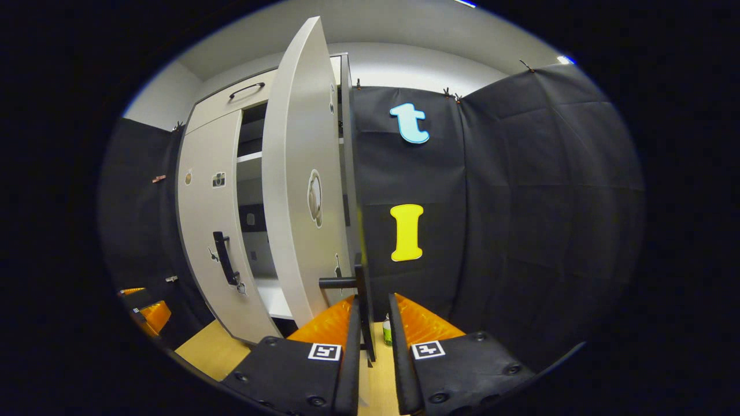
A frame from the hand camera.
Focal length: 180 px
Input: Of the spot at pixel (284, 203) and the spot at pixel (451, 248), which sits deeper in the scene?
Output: I'd go with the spot at pixel (451, 248).
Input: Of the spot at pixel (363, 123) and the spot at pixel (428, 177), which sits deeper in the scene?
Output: I'd go with the spot at pixel (428, 177).
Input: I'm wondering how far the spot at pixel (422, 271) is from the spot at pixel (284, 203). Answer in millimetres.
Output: Approximately 769 millimetres.
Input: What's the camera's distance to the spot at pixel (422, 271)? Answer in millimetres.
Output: I'd say 747 millimetres.
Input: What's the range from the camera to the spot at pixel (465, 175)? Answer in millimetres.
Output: That's 686 millimetres.
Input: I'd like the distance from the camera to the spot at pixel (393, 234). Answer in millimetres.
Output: The camera is 684 millimetres from the spot at pixel (393, 234).
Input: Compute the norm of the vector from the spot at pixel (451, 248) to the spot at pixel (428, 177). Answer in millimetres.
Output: It comes to 384 millimetres.
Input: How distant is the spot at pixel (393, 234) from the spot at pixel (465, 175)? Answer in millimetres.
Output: Approximately 459 millimetres.
